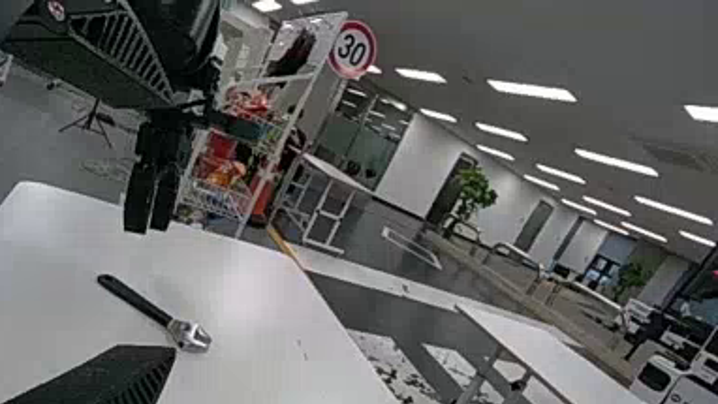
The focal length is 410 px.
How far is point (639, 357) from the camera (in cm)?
515.4
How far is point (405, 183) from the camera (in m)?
6.351
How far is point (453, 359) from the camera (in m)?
2.974
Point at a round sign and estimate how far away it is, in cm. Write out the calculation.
Position in the image: (354, 51)
Endpoints: (343, 77), (365, 27)
Size in the image = sqrt((365 - 343)^2 + (77 - 27)^2) = 55 px
Physical size ≈ 43.0 cm
Distance = focal length * physical size / size in the image = 410 * 43.0 / 55 = 320.5 cm
